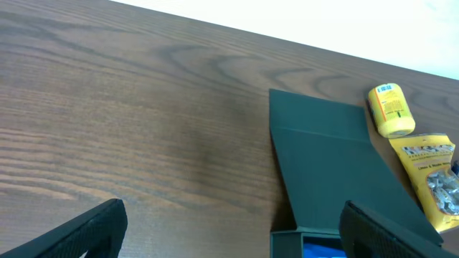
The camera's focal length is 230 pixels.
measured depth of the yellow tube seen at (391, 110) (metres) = 0.419
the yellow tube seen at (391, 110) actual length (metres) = 0.103
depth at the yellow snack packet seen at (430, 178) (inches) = 15.5
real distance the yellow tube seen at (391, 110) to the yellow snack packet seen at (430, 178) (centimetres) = 13.2
